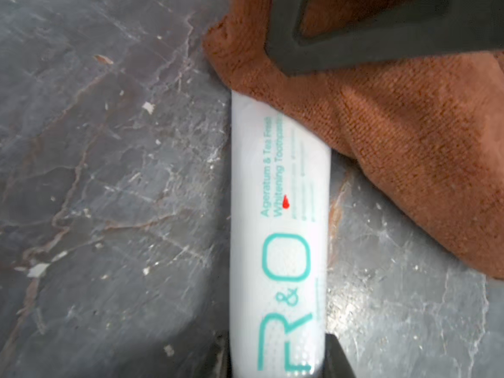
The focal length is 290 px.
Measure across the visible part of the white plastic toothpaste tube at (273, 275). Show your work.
Physical size: about 2.9 cm
Edge pixels: (230, 275), (325, 277)
Size in pixels = sqrt((325 - 230)^2 + (277 - 275)^2) = 95 px
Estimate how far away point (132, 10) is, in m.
0.124
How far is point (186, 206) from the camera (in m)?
0.109
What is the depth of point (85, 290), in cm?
9.3
